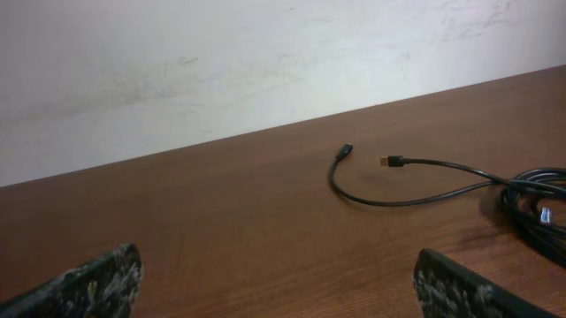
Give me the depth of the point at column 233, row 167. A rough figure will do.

I'd estimate 51 cm.

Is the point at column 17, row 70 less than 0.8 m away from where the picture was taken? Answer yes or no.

yes

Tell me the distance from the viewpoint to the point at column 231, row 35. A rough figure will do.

I'd estimate 55 cm.

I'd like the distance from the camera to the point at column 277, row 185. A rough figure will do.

It's about 44 cm away.

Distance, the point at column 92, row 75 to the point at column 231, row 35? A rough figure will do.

Around 27 cm, point to point.

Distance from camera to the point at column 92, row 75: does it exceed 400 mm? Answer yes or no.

yes

